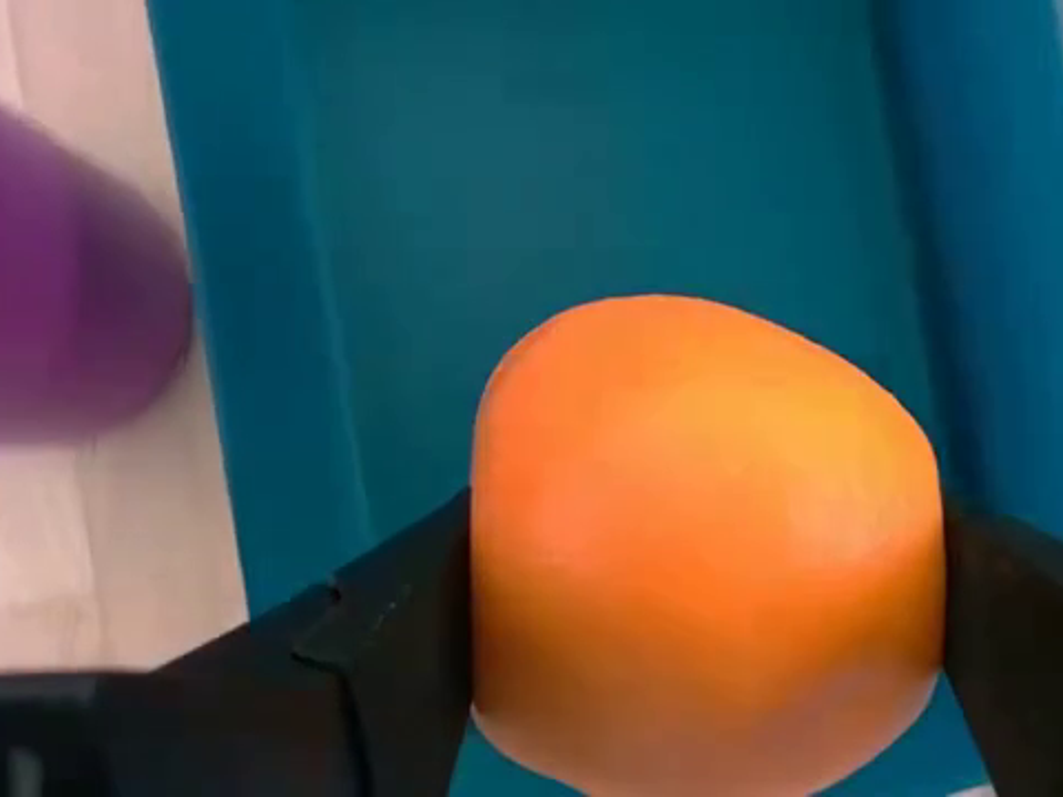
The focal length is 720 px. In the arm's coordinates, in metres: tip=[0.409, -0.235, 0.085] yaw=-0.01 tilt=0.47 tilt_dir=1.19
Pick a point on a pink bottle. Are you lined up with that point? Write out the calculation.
Pink bottle: pixel (60, 273)
Spot straight below the gripper: (710, 515)
Gap right in the image ≈ -0.111 m
Gap up in the image ≈ 0.041 m
Image right, in the arm's axes = (cos(yaw), sin(yaw)) = (cos(-0.01), sin(-0.01)) = (1.000, -0.010)
Image up, in the arm's axes = (-sin(yaw), cos(yaw)) = (0.010, 1.000)
Move = gap right * image right + gap up * image up = -0.111 * (1.000, -0.010) + 0.041 * (0.010, 1.000) = (-0.111, 0.042) m
Target = tip + move = (0.409, -0.235) + (-0.111, 0.042) = (0.298, -0.193) m
Length of the move = sqrt((-0.111)^2 + 0.042^2) = 0.119 m
Lined up (within 0.02 m)? 0.119 >= 0.02, so no
